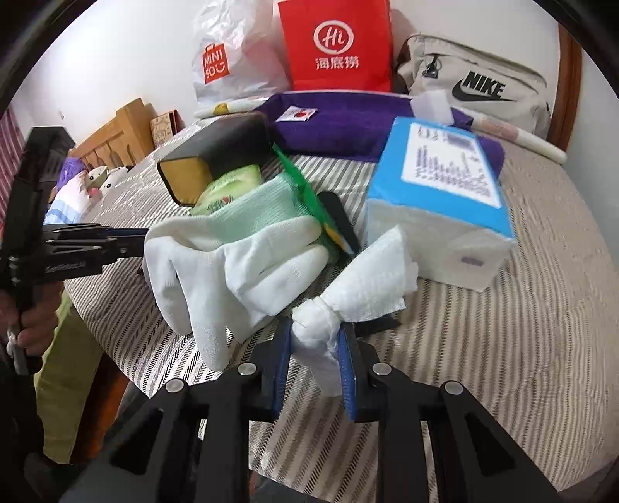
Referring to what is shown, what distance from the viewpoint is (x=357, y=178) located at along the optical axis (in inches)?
9.15

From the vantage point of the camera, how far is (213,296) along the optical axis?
11.5 cm

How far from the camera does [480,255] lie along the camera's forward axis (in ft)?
0.370

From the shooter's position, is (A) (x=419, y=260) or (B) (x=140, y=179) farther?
(B) (x=140, y=179)

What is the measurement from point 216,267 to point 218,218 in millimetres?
26

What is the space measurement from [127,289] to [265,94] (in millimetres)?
492

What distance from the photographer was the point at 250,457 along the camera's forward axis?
0.095 m

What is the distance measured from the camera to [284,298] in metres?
0.121

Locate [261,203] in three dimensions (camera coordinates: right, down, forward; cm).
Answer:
(-3.0, -3.4, 13.2)

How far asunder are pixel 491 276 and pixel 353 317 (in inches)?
3.77

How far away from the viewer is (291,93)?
1.277 ft

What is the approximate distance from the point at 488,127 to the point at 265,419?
516 mm

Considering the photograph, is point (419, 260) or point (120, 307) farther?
point (120, 307)

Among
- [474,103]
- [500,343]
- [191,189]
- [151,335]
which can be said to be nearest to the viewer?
[500,343]

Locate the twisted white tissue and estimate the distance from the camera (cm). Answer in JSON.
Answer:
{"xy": [348, 298], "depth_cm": 11.1}

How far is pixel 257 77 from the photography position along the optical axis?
0.411 metres

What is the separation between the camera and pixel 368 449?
9.4cm

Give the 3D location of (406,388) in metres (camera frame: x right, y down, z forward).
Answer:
(0.029, 0.040, 0.064)
